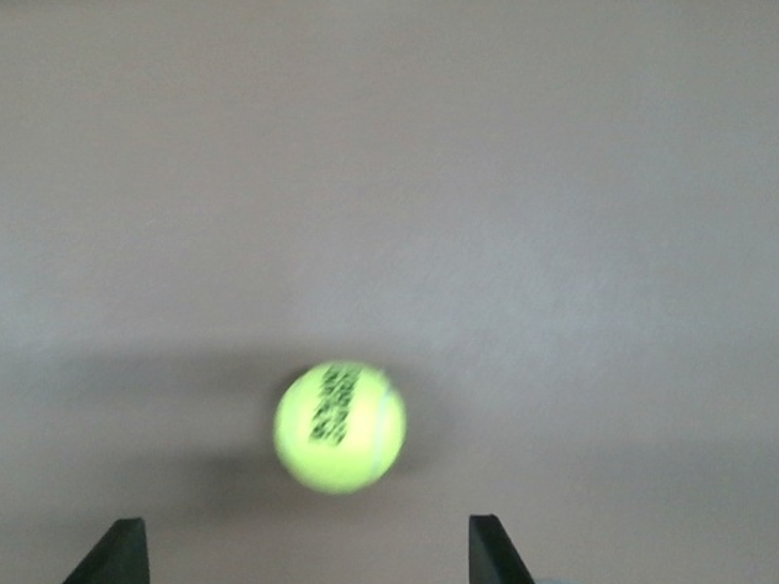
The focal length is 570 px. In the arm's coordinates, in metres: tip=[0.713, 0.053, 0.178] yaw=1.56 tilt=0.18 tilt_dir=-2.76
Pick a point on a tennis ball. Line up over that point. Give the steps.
Tennis ball: at (339, 423)
Spot straight below the gripper: (339, 456)
Gap right in the picture ≈ 0.000 m
Gap up in the picture ≈ 0.016 m
Picture right, in the arm's axes = (cos(yaw), sin(yaw)) = (cos(1.56), sin(1.56)) = (0.011, 1.000)
Picture up, in the arm's axes = (-sin(yaw), cos(yaw)) = (-1.000, 0.011)
Move = gap right · picture right + gap up · picture up = 0.000 · (0.011, 1.000) + 0.016 · (-1.000, 0.011) = (-0.016, 0.000) m
New position = tip + move = (0.713, 0.053) + (-0.016, 0.000) = (0.697, 0.053) m
Length of the move = √((-0.016)² + 0.000²) = 0.016 m
Lined up before moving (within 0.02 m)? 0.016 < 0.02, so yes
